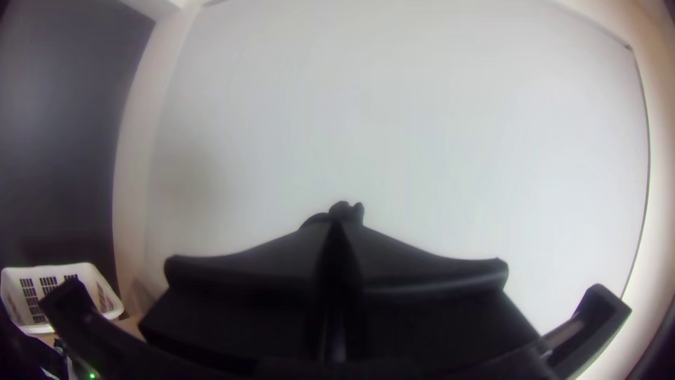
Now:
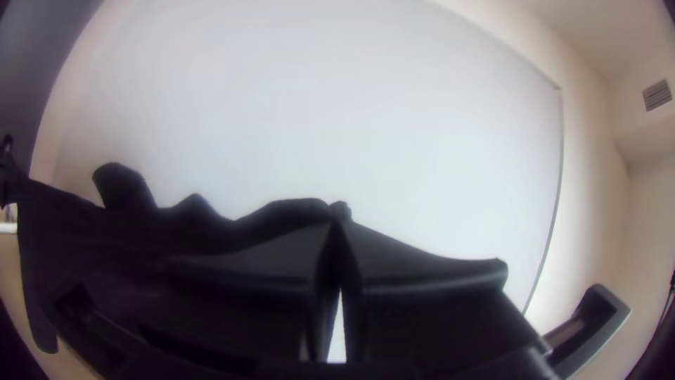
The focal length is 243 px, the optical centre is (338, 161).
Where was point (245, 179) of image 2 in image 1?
[384, 229]
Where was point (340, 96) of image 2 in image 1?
[463, 118]
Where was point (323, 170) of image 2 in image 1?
[462, 204]
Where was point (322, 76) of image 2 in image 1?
[438, 99]
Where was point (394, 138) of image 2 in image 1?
[522, 154]
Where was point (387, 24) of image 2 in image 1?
[480, 21]
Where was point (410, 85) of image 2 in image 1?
[523, 89]
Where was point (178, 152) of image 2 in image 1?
[298, 212]
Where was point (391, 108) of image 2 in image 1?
[513, 120]
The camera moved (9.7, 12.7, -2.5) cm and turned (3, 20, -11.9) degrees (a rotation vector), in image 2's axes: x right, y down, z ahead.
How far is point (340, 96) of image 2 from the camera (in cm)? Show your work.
In image 1: (463, 118)
Lens distortion: too large to triangulate
Depth by eye ≈ 55.3 cm
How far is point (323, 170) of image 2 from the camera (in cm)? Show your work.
In image 1: (462, 204)
Lens distortion: too large to triangulate
Depth by eye ≈ 52.3 cm
